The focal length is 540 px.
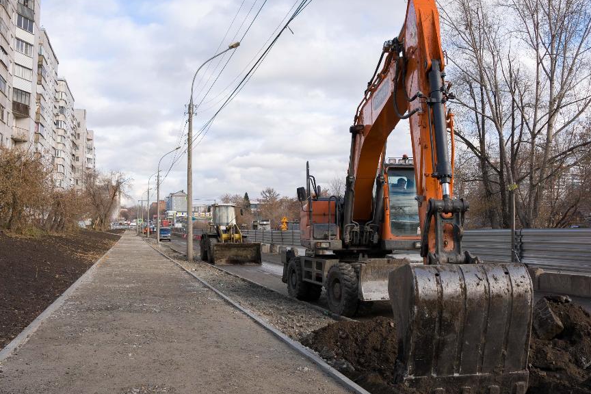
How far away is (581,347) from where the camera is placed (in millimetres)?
5972

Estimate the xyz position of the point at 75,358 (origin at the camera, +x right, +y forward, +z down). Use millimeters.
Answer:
(-2578, 6325, 1894)

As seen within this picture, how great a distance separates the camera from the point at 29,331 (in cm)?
758

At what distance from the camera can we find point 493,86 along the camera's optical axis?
23.7 meters

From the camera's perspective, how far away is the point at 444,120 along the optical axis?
6.52 m

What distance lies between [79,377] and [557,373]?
493 cm

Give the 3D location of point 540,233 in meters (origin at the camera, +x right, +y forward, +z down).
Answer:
(7.01, 15.13, 1.05)

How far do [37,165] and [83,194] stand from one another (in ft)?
82.8

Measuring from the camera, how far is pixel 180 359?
20.7 ft

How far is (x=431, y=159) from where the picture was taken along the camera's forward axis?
6508mm

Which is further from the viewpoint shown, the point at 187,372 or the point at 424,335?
the point at 187,372

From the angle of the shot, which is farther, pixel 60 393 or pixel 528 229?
pixel 528 229

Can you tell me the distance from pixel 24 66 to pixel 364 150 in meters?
47.8

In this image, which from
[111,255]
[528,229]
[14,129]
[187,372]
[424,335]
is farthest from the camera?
[14,129]

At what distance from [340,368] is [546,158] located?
18.7 meters

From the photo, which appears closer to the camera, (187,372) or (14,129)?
(187,372)

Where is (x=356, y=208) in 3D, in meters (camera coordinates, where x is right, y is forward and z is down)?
(1.26, 10.97, 0.24)

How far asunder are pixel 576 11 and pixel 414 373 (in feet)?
73.1

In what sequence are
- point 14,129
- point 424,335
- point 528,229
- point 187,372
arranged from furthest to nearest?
1. point 14,129
2. point 528,229
3. point 187,372
4. point 424,335

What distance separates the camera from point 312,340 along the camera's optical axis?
7.45 metres

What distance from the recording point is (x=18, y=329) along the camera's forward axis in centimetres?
812

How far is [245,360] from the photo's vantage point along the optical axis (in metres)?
6.25

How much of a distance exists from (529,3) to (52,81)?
214ft
